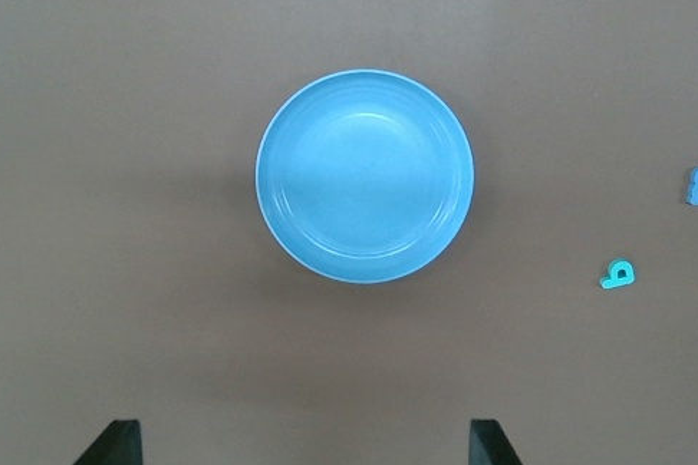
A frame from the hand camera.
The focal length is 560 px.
I need to line up with the blue plate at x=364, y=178. How far sideways, in centimeters? Number only. Use signs: + is right. +3.0
Moving forward 23 cm along where it's aimed, does the hand stay short of the blue plate? Yes.
